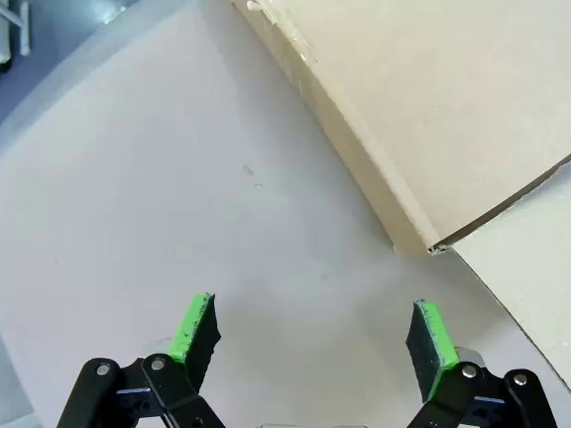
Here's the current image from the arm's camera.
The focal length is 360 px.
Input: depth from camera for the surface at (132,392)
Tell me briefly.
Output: Roughly 8.6 centimetres from the viewpoint.
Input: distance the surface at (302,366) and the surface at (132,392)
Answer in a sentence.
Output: They're about 15.3 centimetres apart.
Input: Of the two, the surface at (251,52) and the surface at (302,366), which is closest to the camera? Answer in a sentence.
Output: The nearer one is the surface at (302,366).
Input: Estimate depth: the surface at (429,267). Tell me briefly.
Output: Roughly 22.9 centimetres from the viewpoint.
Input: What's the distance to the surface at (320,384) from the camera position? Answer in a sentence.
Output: That's 21.8 centimetres.
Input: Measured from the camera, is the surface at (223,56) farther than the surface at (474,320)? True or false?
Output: True
